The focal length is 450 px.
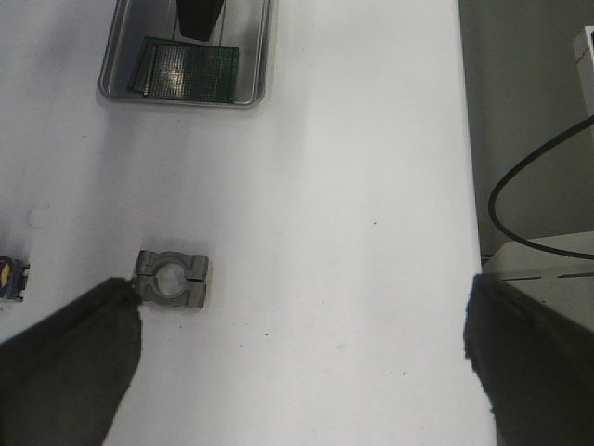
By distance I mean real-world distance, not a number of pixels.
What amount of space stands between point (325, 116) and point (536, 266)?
564mm

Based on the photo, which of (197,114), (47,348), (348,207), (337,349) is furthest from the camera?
(197,114)

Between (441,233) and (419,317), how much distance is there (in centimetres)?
6.9

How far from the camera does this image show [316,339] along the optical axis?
340 millimetres

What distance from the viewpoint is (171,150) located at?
0.388 metres

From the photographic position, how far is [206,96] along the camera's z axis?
1.318 feet

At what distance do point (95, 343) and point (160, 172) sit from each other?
0.317 meters

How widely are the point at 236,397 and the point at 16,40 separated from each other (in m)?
0.372

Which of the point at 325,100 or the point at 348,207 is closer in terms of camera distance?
the point at 348,207

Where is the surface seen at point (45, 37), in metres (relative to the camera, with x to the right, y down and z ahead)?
(-0.233, -0.152, 0.424)

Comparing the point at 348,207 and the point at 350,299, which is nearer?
the point at 350,299

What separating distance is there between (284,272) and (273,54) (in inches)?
7.93

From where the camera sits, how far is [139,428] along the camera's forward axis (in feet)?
1.050

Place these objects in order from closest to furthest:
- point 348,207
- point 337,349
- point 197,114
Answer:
point 337,349 < point 348,207 < point 197,114

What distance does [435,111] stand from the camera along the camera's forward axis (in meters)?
0.403

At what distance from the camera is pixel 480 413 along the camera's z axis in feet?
1.065

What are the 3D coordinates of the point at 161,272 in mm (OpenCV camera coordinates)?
(-104, 54, 350)

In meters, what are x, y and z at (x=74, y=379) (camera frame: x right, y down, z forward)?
(-0.036, 0.028, 0.074)

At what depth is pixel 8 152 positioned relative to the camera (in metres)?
0.386

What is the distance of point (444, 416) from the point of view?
12.76 inches

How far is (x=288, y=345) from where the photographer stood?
0.339m

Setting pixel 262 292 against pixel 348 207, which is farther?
pixel 348 207

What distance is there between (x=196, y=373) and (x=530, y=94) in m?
1.220
